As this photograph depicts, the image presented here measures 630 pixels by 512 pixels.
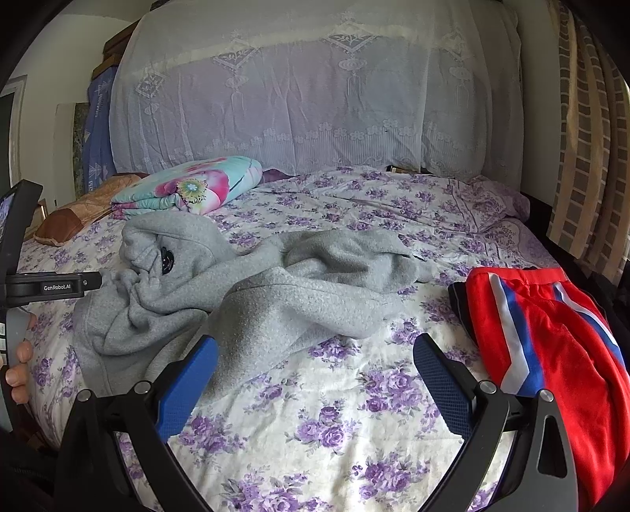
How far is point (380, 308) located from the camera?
230mm

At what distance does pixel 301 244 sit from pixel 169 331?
243 mm

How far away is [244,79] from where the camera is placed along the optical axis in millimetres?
688

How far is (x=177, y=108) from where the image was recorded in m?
0.744

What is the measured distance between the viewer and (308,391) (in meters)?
0.215

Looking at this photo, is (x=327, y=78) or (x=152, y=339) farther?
(x=327, y=78)

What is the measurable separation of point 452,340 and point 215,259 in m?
0.365

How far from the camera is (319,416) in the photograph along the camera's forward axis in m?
0.192

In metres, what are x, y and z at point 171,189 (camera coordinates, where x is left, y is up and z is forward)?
(0.389, 0.213, 0.542)

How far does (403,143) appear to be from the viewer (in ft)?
2.243

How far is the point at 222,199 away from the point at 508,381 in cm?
76.1

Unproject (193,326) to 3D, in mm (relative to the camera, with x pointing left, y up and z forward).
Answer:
(146, -68, 256)

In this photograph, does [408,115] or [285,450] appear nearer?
[285,450]

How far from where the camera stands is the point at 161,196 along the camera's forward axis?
1.841 ft

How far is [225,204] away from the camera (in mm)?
706

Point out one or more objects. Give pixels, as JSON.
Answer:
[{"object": "folded red garment", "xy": [558, 347]}]

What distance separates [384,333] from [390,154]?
2.123 feet
